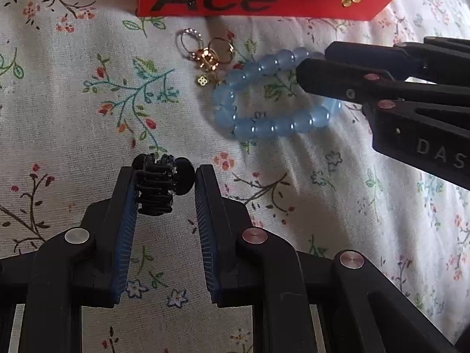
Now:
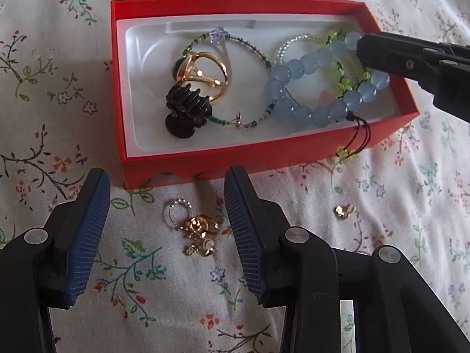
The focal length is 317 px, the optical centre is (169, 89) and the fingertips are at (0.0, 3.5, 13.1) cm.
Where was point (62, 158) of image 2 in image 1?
out of view
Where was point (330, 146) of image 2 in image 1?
out of view
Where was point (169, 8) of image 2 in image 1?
out of view
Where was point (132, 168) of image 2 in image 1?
out of view
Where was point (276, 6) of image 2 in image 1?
out of view
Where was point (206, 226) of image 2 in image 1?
[218, 57]
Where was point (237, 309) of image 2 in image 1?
[251, 153]
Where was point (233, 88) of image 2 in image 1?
out of view
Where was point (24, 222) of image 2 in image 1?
[28, 44]
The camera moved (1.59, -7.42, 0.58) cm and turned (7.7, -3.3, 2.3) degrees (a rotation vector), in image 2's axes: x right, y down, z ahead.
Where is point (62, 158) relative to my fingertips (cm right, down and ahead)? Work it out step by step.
Same point in image 1: out of view, so can't triangulate
Depth by eye ≈ 17.5 cm
Right of the camera ≈ -6.3 cm
Down from the camera ≈ 4.1 cm
From the fingertips = (right, down, depth) − fingertips = (-6.3, 4.1, 17.5) − (0.0, 3.5, 13.1) = (-6.3, 0.6, 4.4) cm
Between the fingers? no
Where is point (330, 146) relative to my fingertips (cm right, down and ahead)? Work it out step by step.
Same point in image 1: out of view, so can't triangulate
Depth by eye ≈ 16.0 cm
Right of the camera ≈ 9.0 cm
Down from the camera ≈ 3.2 cm
From the fingertips = (right, down, depth) − fingertips = (9.0, 3.2, 16.0) − (0.0, 3.5, 13.1) = (9.0, -0.3, 2.9) cm
Between the fingers? no
